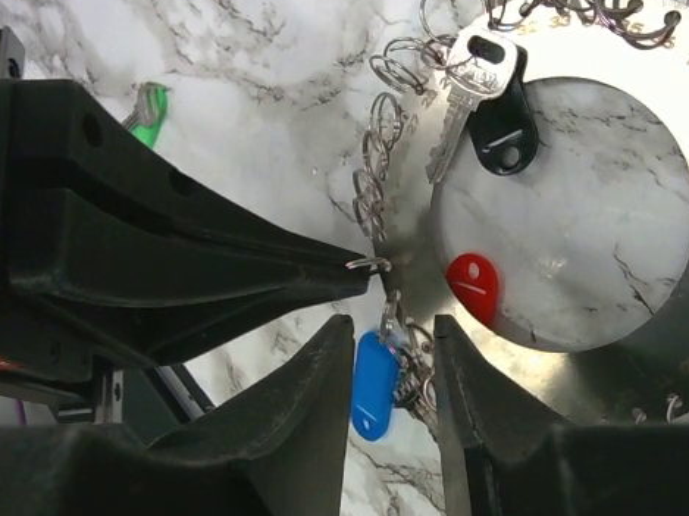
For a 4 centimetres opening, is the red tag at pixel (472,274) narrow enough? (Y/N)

Y.

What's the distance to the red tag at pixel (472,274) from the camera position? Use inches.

8.1

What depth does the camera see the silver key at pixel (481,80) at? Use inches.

7.6

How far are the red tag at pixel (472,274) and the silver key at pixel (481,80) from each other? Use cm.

6.7

